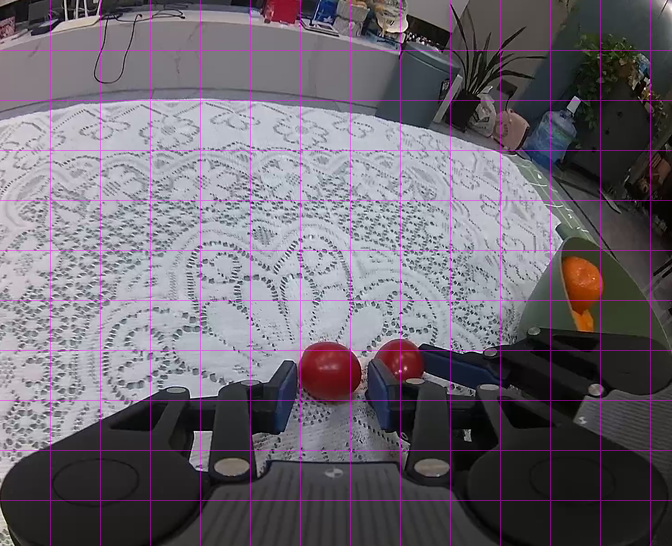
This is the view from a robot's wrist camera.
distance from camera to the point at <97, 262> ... 178 mm
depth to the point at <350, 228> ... 267 mm
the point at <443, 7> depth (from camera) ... 1315 mm
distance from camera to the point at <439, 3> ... 1295 mm
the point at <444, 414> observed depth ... 80 mm
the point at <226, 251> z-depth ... 215 mm
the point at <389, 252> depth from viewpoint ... 263 mm
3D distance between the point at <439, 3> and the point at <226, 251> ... 1862 mm
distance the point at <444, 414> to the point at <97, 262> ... 210 mm
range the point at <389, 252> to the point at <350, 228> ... 36 mm
